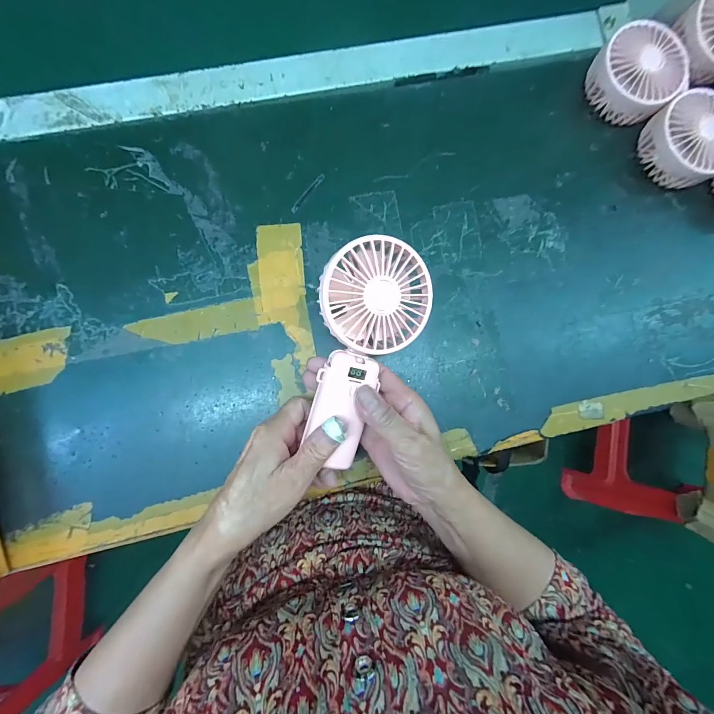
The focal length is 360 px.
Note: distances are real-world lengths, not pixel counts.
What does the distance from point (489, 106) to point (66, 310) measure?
483 millimetres

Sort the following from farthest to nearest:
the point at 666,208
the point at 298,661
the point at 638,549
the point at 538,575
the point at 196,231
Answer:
the point at 638,549, the point at 666,208, the point at 196,231, the point at 538,575, the point at 298,661

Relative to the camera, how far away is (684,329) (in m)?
0.38

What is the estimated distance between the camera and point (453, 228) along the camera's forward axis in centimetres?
37.4

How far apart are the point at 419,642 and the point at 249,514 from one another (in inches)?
5.36

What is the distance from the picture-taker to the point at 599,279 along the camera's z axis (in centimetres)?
38.1

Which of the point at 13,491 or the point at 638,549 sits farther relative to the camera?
the point at 638,549

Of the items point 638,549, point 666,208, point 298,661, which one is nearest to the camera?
point 298,661

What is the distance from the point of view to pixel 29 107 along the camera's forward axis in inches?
13.60

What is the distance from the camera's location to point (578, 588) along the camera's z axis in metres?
0.31

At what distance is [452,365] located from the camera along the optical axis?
359 mm

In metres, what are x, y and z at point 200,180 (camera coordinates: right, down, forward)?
(-0.157, -0.178, 0.358)

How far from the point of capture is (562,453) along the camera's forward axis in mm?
1103

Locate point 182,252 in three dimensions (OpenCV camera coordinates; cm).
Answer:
(-17.2, -10.3, 35.1)

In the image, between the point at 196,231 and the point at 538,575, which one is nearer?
the point at 538,575

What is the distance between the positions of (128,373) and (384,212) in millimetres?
297

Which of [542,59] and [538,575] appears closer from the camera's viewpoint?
[538,575]

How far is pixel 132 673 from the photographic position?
0.24 m

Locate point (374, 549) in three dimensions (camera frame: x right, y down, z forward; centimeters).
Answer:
(1.7, 18.2, 33.6)

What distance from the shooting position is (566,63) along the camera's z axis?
0.40m

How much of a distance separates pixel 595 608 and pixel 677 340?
279 millimetres

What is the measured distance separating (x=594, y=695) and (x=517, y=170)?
43.7 centimetres

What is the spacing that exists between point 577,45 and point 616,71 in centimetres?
6.8
